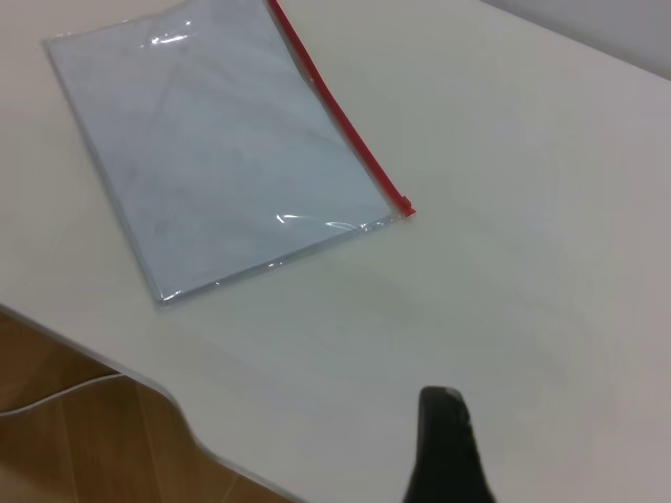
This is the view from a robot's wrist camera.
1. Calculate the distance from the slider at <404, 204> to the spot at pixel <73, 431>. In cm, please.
85.2
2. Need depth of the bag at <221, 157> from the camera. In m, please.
0.580
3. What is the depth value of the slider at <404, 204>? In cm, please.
58.0
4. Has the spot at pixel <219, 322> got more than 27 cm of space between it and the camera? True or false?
True.
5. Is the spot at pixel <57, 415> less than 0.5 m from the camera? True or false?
False.
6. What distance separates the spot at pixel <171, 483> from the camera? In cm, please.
112.1
